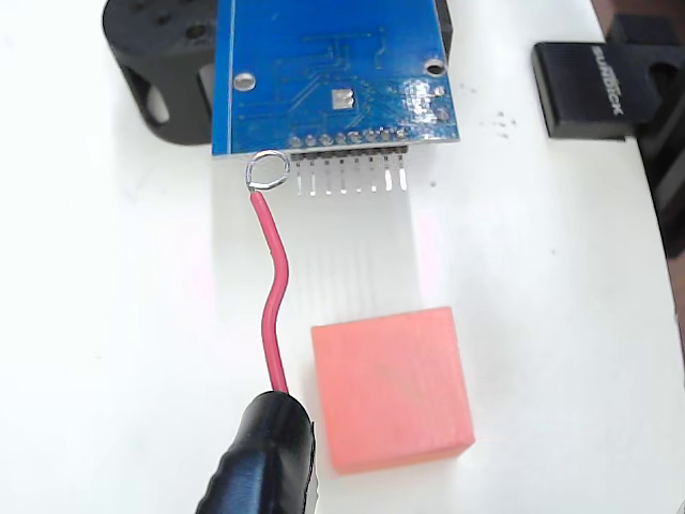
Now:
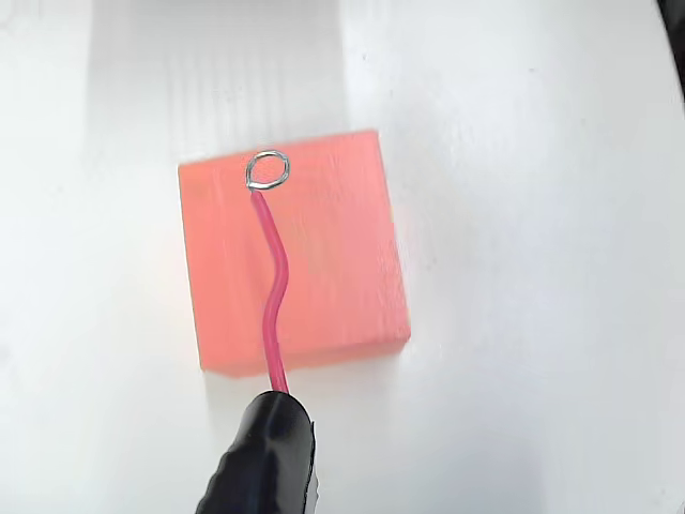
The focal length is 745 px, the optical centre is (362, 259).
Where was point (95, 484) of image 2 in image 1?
out of view
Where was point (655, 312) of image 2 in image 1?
[627, 426]
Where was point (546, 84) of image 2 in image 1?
[549, 267]
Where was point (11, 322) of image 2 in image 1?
[152, 440]
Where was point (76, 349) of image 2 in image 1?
[208, 461]
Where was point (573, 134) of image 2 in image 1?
[568, 303]
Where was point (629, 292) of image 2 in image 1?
[608, 414]
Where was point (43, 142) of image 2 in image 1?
[173, 306]
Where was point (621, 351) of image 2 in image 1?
[602, 455]
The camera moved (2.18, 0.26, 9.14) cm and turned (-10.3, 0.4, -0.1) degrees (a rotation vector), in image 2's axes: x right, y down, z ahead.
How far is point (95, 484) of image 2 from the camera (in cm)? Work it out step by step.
Match in image 1: out of view, so can't triangulate
Estimated depth ~ 20.5 cm
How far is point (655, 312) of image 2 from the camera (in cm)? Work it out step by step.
Match in image 1: (627, 426)
Lens distortion: too large to triangulate
Estimated depth ~ 21.3 cm
